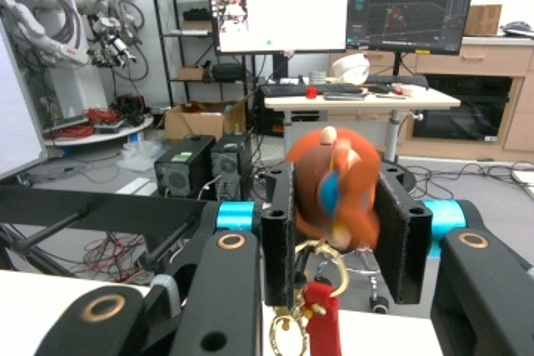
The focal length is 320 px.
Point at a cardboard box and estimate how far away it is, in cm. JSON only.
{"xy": [215, 117], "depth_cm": 232.7}
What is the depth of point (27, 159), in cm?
196.3
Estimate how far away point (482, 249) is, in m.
0.06
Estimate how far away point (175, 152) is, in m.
1.54
